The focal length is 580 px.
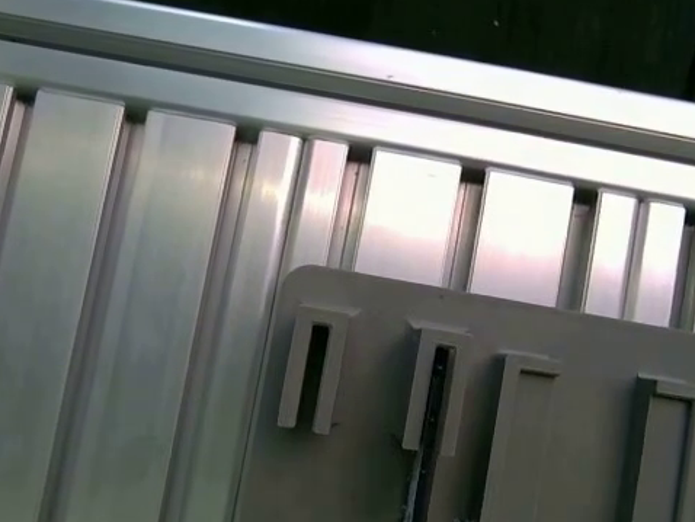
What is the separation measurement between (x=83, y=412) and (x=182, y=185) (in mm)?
83

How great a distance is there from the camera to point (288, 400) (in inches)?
6.36

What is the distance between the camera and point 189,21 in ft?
0.670

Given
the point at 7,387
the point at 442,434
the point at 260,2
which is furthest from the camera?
the point at 260,2

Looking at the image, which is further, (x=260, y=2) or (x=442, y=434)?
(x=260, y=2)

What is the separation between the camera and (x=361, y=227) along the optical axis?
19.7 cm

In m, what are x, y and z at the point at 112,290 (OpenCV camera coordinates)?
(-0.079, 0.010, 0.194)

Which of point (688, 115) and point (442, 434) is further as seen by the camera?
point (688, 115)

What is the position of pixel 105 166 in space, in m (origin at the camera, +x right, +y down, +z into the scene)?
(-0.082, -0.032, 0.199)

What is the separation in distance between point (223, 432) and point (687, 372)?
0.155 metres

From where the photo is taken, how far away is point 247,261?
0.642 ft

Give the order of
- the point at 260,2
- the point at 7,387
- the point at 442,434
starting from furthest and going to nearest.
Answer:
1. the point at 260,2
2. the point at 7,387
3. the point at 442,434

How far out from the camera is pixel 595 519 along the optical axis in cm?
17.9

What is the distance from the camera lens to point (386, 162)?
20.0cm

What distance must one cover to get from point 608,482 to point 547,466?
0.068ft

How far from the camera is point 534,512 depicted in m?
0.171

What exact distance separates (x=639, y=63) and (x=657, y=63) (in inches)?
1.38

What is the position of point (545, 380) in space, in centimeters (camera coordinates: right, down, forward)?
(6.2, 3.7, 17.7)

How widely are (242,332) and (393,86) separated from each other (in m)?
0.099

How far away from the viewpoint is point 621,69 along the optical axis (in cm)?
104.7

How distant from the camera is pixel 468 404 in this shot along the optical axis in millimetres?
183

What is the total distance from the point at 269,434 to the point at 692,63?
3.734 feet

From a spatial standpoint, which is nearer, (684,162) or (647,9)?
(684,162)
